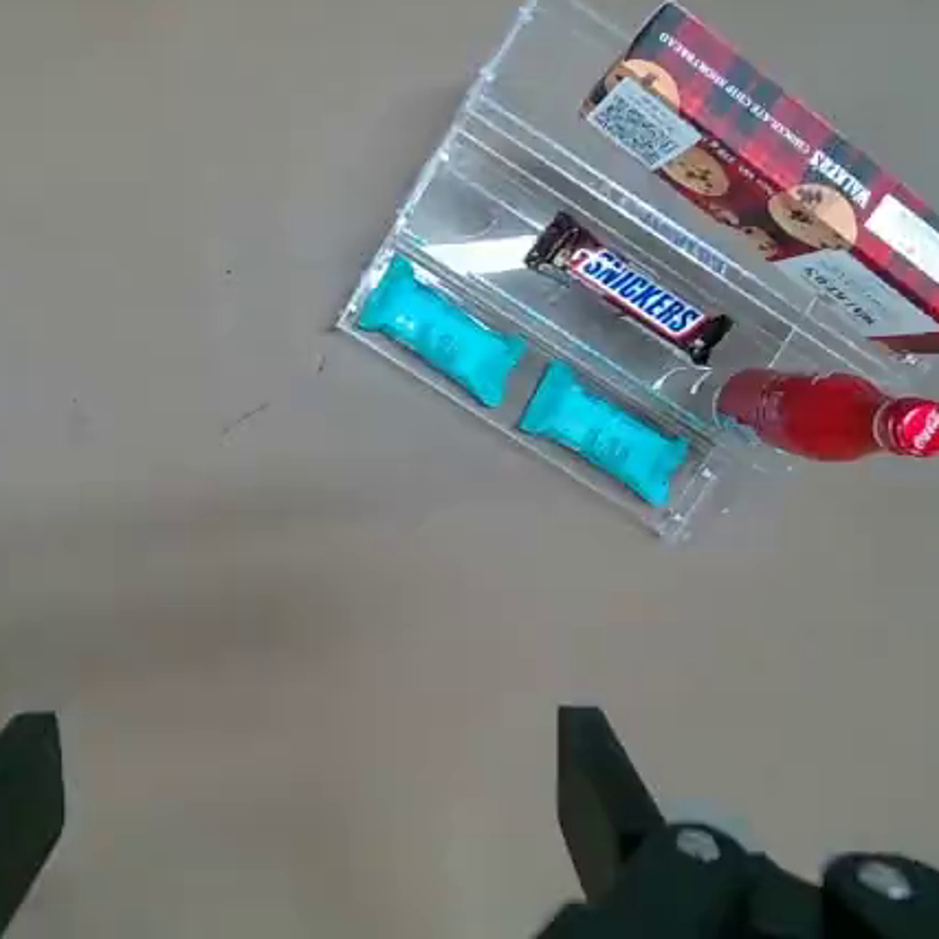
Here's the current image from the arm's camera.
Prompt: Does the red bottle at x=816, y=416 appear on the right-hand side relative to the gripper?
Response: yes

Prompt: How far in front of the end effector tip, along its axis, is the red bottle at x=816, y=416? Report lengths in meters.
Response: About 0.316 meters.

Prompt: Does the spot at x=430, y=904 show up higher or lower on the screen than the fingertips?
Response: Lower.

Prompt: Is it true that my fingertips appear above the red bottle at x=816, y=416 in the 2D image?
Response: No.

